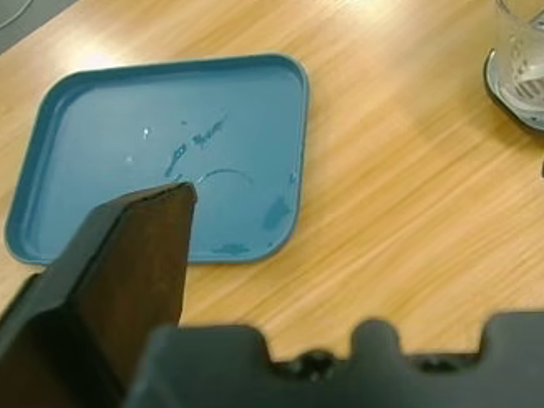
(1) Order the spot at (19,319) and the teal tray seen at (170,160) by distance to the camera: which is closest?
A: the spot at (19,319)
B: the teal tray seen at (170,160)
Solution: A
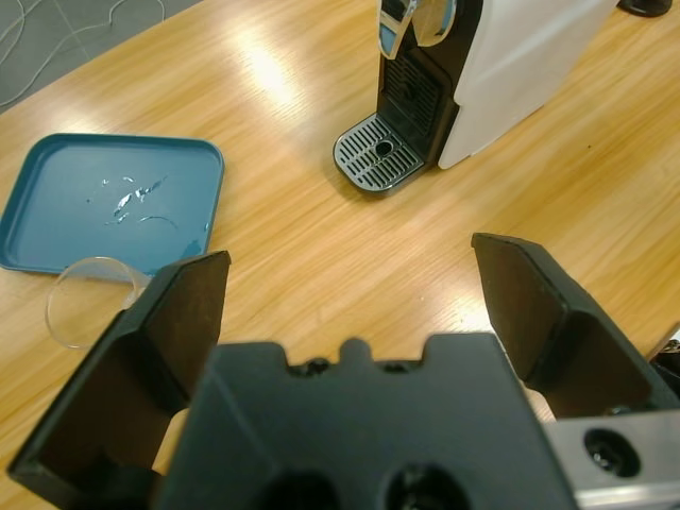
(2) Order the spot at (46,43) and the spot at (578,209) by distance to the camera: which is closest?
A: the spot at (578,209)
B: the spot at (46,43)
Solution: A
